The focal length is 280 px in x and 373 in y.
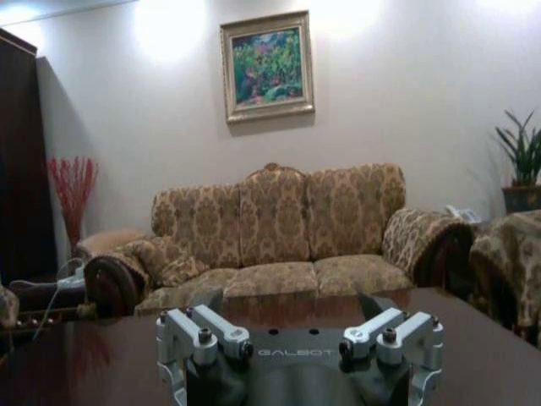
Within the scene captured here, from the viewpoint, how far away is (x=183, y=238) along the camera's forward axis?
2230 mm

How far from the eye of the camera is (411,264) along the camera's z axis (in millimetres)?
1523

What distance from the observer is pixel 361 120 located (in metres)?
2.441

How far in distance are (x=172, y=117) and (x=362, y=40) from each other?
1802 millimetres

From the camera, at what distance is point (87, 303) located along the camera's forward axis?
5.636ft

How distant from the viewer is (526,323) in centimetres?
113.6

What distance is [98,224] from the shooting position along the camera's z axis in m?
2.680

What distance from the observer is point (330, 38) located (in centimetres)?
242.7

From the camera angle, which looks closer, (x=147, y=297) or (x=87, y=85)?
(x=147, y=297)

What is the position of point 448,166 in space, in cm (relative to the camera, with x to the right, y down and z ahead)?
(154.4, -27.7, 238.7)

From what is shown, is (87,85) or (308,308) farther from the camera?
(87,85)

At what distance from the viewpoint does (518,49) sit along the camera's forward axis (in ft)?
7.503

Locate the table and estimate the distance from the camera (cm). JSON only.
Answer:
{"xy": [482, 354], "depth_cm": 68.7}

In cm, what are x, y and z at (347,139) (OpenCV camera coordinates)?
(67.0, -46.6, 246.1)

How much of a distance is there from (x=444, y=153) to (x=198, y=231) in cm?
217.1

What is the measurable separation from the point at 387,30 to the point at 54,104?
3183mm

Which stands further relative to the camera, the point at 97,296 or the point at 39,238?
the point at 39,238

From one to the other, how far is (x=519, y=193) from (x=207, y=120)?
259.0 cm
